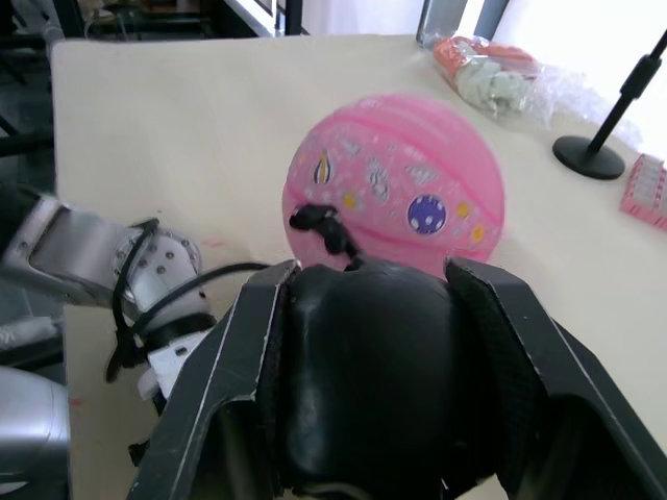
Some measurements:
> Could you estimate how far the surface at (81, 325) is from the camera?
32.0 centimetres
> What's the z-distance of the black T-handle near (371, 385) from the camera?
6.5 centimetres
> Is the distance from the camera to the surface at (315, 377) greater than the distance to the surface at (608, 146)? (Y/N)
N
> is the surface at (289, 179) behind the surface at (429, 415) depth-wise
(Y/N)
Y
> Any idea how far the surface at (429, 415) is from the black T-handle near (371, 385)?
1.0 centimetres
> The surface at (386, 355) is how far from the camera?
6.7 centimetres
> What is the depth value of the surface at (329, 407)?
6.4 centimetres
